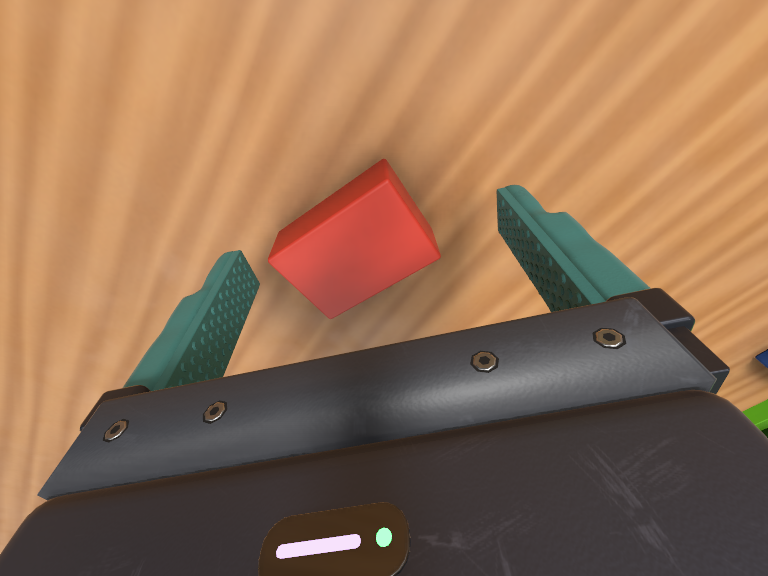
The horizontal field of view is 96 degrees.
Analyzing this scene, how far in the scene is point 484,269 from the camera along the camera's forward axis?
0.239 metres

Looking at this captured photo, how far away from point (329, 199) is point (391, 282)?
59 mm

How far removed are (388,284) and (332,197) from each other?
0.192 ft

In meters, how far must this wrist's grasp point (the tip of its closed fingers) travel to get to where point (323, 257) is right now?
0.044

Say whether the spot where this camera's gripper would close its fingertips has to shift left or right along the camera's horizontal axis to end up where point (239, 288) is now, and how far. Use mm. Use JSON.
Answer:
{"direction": "left", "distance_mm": 53}

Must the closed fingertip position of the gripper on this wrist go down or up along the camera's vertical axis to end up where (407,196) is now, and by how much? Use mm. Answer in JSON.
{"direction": "up", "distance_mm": 29}

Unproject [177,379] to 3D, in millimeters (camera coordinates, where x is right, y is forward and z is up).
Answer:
(-59, 98, -26)

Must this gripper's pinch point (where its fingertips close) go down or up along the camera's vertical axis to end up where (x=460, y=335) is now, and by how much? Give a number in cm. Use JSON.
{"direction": "down", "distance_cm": 3.0}

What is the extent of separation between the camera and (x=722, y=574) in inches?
1.31

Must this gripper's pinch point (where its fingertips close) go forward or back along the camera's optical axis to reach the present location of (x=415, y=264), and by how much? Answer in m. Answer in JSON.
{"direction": "forward", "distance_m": 0.041}

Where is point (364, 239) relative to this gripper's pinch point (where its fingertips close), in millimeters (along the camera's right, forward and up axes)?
(-4, 30, 4)

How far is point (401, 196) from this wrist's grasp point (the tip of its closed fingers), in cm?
3.4

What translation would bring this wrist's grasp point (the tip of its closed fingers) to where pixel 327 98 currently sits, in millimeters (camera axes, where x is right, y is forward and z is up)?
(-22, 19, 73)

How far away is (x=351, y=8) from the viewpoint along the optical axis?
15.0 centimetres

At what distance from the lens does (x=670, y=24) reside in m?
0.159

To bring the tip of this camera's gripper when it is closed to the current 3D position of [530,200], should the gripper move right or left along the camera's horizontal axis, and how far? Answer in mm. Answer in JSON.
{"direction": "right", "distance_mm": 59}

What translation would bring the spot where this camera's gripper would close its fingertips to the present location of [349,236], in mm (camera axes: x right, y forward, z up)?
(-12, 28, 6)

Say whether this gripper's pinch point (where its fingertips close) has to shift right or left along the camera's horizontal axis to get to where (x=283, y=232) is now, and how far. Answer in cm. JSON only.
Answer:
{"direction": "left", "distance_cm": 5.3}

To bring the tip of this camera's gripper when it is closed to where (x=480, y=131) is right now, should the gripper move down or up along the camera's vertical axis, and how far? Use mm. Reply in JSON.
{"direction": "up", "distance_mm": 62}

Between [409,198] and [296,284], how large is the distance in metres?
0.080
